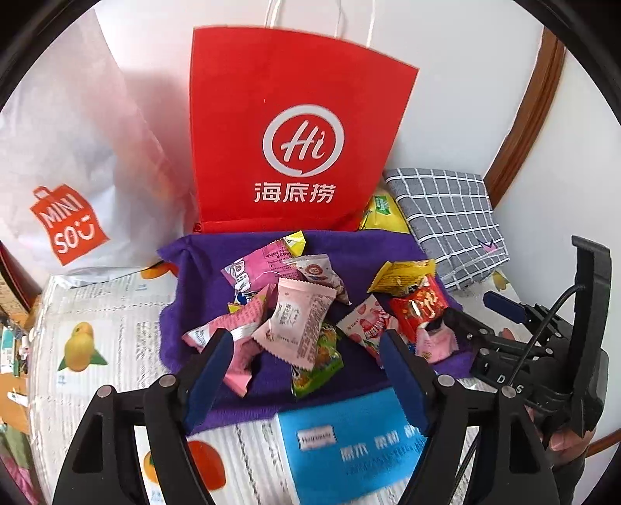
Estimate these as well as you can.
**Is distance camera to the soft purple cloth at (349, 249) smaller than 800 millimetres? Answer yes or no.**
yes

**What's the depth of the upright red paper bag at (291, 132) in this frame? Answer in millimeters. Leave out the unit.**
206

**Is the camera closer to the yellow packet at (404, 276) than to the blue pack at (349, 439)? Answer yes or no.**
no

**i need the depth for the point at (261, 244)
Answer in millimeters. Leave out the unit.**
294

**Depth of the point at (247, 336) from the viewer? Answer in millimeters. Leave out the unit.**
181

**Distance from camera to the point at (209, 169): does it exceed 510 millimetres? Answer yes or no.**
no

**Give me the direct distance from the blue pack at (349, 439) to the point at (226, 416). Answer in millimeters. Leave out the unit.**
97

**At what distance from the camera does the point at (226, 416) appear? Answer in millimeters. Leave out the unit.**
156

